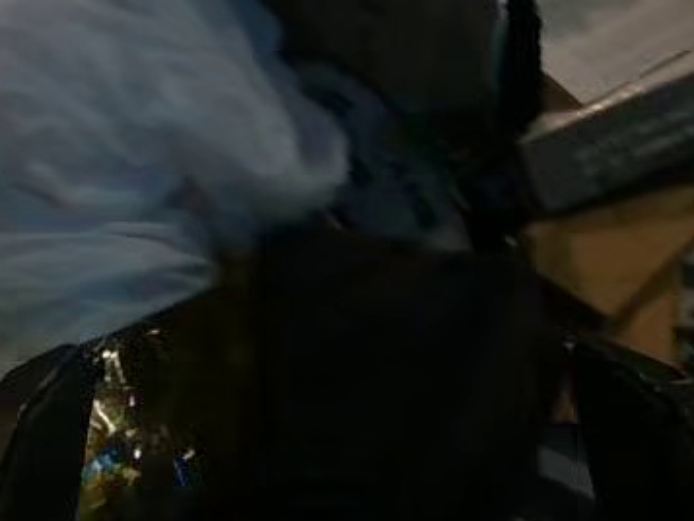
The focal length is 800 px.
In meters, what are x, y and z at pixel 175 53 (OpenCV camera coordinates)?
(-0.032, -0.039, 0.149)

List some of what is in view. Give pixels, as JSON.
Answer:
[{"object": "shiny wrapper", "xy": [111, 451]}]

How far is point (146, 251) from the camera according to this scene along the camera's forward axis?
0.479ft

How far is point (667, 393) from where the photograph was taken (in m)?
0.09

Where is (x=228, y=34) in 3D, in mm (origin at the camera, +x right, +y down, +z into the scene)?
(-25, -47, 166)

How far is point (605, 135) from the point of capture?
10.02 inches

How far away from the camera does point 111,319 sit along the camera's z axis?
0.470ft

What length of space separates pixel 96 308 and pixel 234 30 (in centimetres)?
6.8

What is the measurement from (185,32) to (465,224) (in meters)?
0.13

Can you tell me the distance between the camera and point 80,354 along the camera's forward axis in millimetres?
98

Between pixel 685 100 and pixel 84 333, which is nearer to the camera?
pixel 84 333

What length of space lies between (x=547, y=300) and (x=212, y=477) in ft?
0.43

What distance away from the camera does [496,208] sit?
26.1cm

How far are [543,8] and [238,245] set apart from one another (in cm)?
17.2

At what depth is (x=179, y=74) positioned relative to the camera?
0.486ft

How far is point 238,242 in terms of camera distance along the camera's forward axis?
0.558 ft

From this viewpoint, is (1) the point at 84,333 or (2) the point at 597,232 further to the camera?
(2) the point at 597,232
